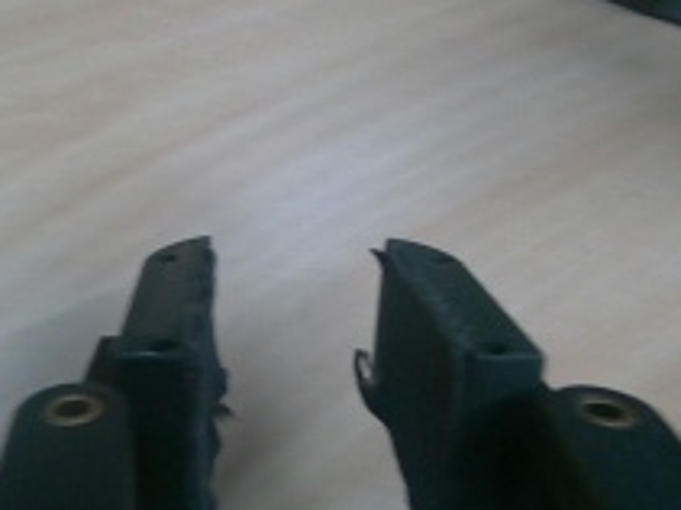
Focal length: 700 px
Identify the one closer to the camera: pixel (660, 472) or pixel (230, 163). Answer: pixel (660, 472)
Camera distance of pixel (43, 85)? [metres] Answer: ~0.147 metres
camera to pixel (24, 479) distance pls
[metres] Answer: ~0.059 metres
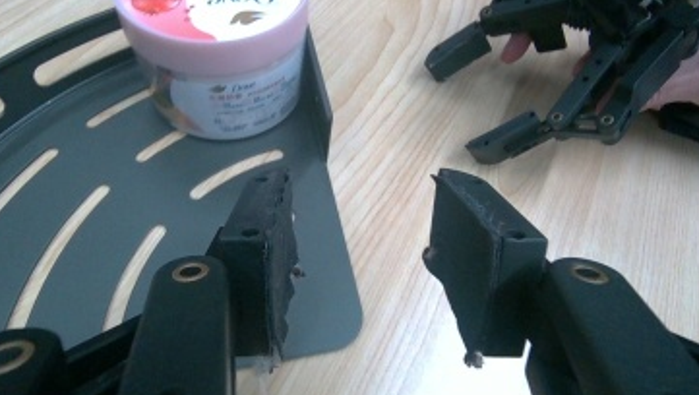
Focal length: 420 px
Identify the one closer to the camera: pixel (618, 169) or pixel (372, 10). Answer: pixel (618, 169)
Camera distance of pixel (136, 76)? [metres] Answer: ~0.255 metres
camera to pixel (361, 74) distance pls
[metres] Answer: ~0.285 metres
